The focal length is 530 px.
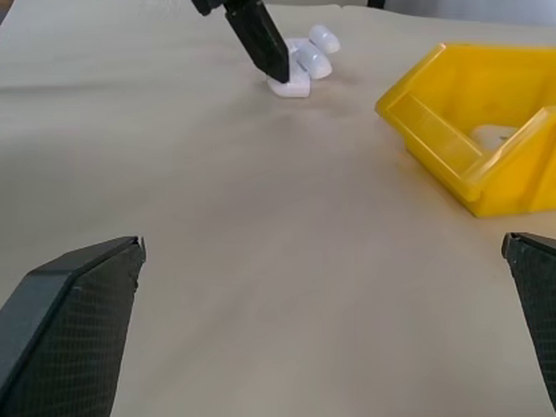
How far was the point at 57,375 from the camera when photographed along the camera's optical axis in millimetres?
67

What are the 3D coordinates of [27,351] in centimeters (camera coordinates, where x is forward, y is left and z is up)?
(6.2, 2.9, -1.7)

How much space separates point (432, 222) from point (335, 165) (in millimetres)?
84

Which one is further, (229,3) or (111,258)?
(229,3)

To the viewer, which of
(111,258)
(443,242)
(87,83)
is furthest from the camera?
(87,83)

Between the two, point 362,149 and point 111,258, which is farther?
point 362,149

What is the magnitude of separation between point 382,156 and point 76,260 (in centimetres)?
34.0

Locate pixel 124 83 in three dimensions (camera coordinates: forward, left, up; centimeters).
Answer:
(45.3, 13.0, 10.7)

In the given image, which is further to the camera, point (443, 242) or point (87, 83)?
point (87, 83)

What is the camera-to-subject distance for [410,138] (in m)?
0.365

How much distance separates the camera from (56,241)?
0.275 metres

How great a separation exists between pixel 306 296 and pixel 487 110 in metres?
0.262

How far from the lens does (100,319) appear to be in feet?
0.267

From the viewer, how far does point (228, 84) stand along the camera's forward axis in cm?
47.8

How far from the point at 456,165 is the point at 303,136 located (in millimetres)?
131

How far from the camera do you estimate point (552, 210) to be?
1.181 feet

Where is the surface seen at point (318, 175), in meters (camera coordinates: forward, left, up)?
(0.364, -0.028, 0.023)

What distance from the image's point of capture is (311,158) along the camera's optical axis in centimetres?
38.5

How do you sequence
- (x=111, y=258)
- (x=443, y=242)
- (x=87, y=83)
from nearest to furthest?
1. (x=111, y=258)
2. (x=443, y=242)
3. (x=87, y=83)

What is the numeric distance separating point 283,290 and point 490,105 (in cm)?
26.8

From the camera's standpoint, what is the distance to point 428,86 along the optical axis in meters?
0.393

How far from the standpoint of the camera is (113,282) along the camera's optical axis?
8.8 centimetres

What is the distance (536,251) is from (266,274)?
0.623ft
